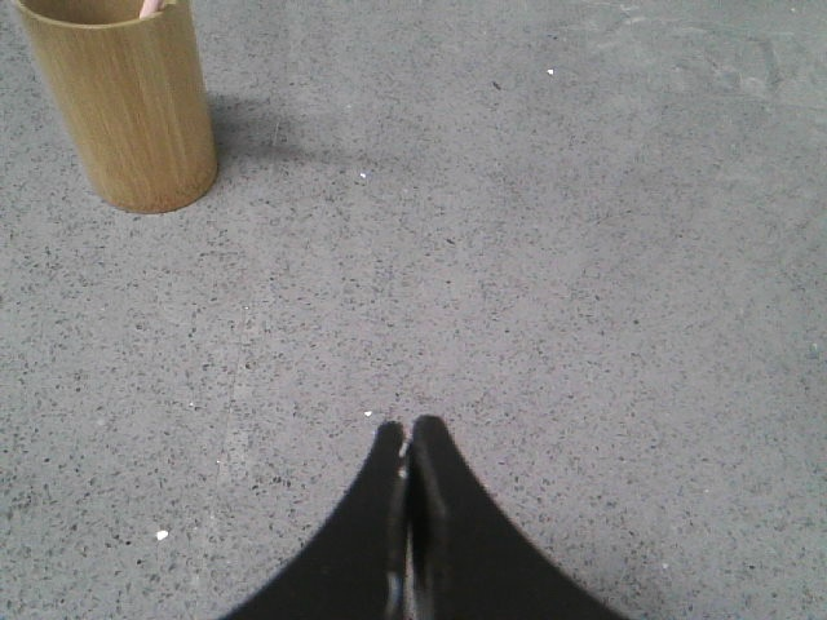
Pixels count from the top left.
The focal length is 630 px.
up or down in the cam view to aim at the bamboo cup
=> Up
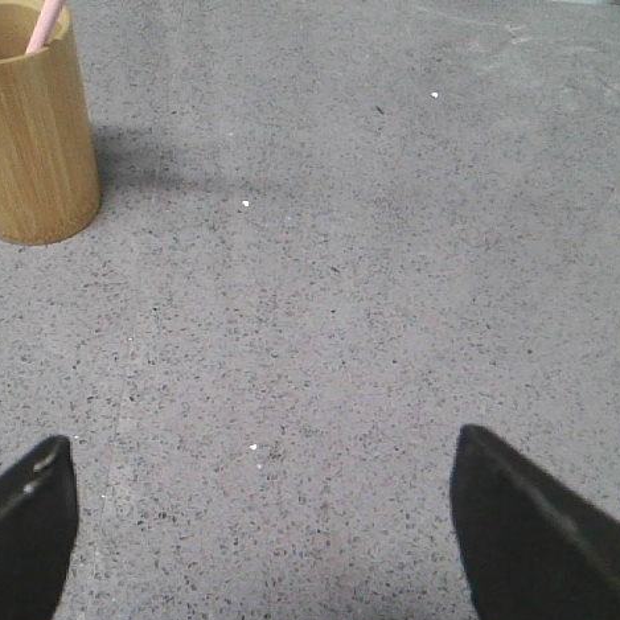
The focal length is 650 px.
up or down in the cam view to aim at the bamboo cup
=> Up
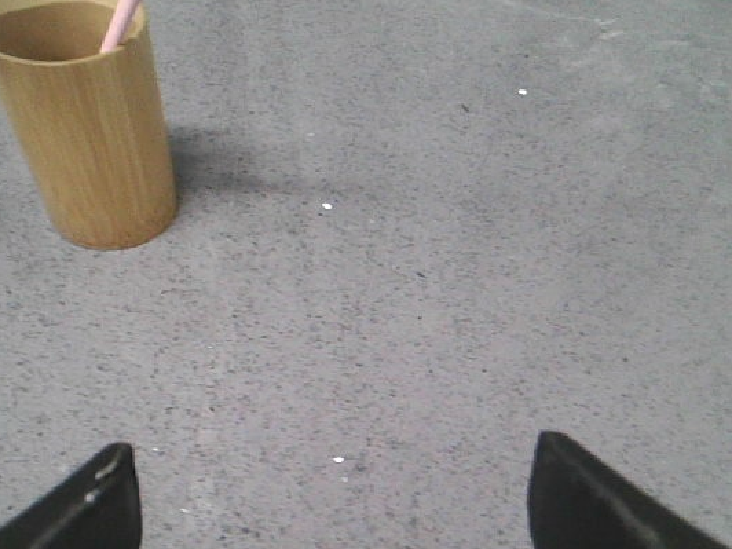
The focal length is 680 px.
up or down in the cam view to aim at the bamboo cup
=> Up
